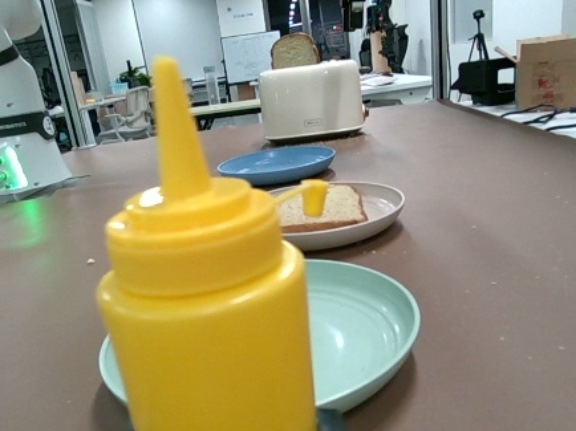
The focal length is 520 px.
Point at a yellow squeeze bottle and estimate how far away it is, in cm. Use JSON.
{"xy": [202, 296], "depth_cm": 9.4}
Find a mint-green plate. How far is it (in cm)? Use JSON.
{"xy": [365, 316], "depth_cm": 35.0}
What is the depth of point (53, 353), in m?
0.375
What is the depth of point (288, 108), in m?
1.141
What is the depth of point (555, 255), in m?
0.423
